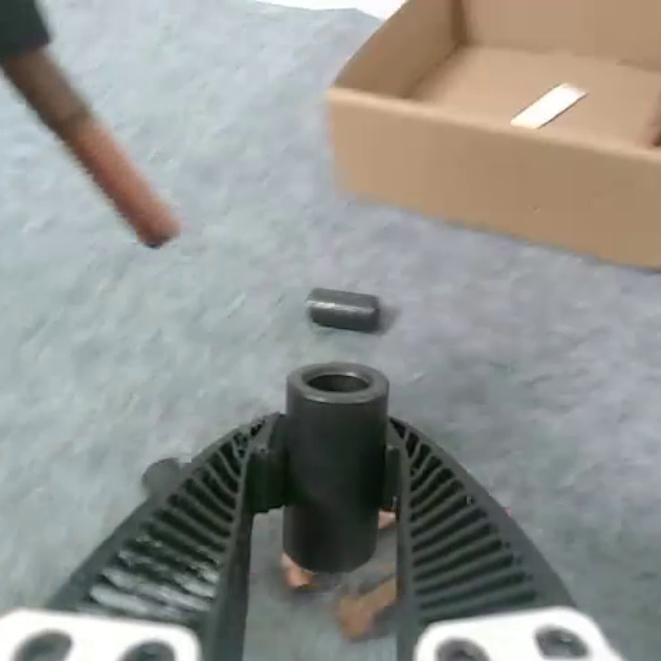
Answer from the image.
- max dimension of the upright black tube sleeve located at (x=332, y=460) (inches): 1.7
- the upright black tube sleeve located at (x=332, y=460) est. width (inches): 0.8
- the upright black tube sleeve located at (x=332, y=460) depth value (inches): 4.7
